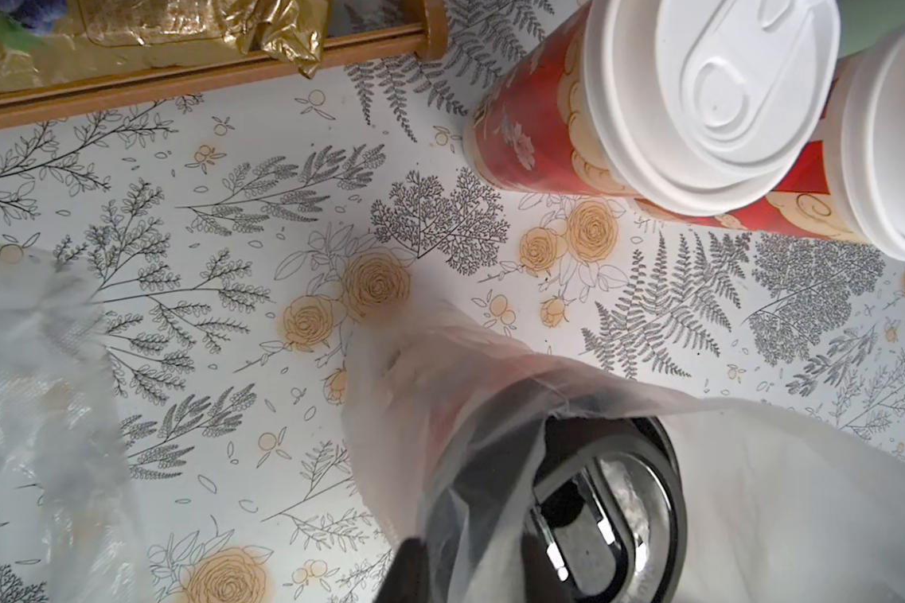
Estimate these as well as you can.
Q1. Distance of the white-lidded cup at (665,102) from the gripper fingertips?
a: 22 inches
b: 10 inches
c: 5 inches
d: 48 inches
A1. c: 5 inches

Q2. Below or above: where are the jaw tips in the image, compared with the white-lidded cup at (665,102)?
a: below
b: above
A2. a: below

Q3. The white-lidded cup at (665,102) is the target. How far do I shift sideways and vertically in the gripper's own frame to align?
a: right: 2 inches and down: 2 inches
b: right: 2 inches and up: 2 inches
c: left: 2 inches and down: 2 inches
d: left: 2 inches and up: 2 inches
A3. b: right: 2 inches and up: 2 inches

